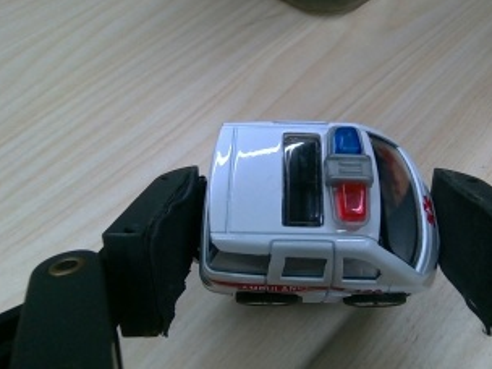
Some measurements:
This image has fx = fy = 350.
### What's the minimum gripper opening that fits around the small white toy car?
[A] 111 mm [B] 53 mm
[B] 53 mm

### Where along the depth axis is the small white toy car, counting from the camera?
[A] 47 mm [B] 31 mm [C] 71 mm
[C] 71 mm

